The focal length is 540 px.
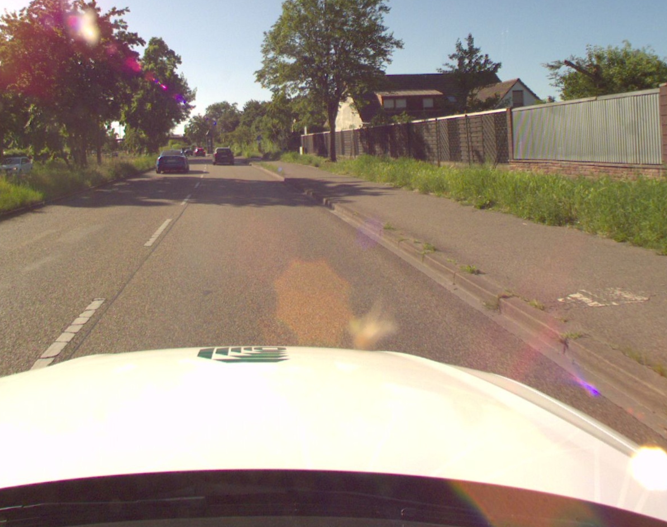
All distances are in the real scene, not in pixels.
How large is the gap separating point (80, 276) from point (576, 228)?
683 centimetres

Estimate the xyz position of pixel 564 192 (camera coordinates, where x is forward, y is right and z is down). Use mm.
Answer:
(9104, 3458, -1149)

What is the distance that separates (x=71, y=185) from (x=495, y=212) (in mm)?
13587

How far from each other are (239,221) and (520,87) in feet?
131

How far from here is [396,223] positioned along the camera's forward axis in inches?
384

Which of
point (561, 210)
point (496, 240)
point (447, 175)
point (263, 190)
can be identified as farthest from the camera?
point (263, 190)

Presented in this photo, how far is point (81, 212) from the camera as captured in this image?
12354 millimetres

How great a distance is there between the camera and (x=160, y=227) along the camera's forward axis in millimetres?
9971

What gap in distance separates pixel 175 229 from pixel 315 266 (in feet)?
12.6

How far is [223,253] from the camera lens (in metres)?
7.74

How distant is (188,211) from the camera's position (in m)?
12.4

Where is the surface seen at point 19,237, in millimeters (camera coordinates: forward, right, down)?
(8887, -5527, -352)

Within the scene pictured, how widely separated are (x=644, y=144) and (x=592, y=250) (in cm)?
722

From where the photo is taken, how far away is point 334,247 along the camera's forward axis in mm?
8372

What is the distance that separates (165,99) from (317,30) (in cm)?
3241

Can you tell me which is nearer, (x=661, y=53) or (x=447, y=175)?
(x=447, y=175)

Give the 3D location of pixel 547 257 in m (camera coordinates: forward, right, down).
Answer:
(6.83, 2.34, -0.13)

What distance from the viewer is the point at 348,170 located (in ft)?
76.0

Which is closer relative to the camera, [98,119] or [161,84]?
[98,119]

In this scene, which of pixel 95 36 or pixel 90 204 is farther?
pixel 95 36

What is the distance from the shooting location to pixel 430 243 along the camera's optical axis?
7857 mm

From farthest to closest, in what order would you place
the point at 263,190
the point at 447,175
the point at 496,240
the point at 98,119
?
the point at 98,119
the point at 263,190
the point at 447,175
the point at 496,240

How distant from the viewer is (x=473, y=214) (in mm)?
10345
